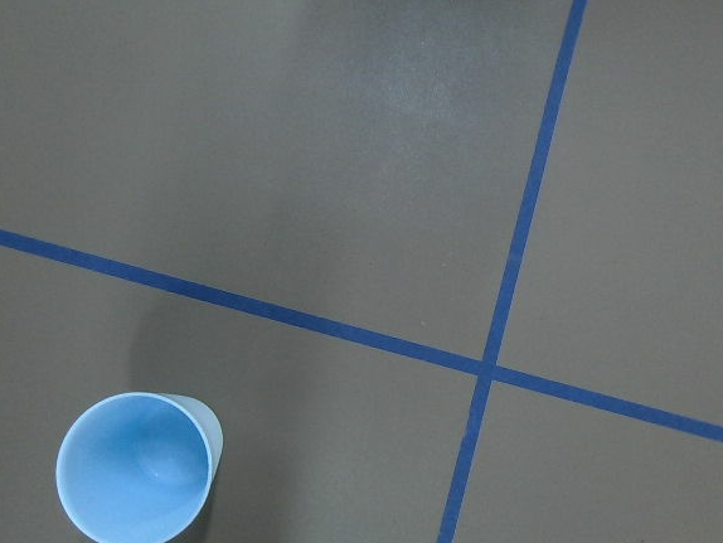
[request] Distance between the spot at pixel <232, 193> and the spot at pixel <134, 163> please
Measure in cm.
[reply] 6.9
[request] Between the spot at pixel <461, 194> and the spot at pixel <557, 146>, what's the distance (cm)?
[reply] 7.7
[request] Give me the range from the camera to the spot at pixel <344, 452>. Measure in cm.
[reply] 38.0
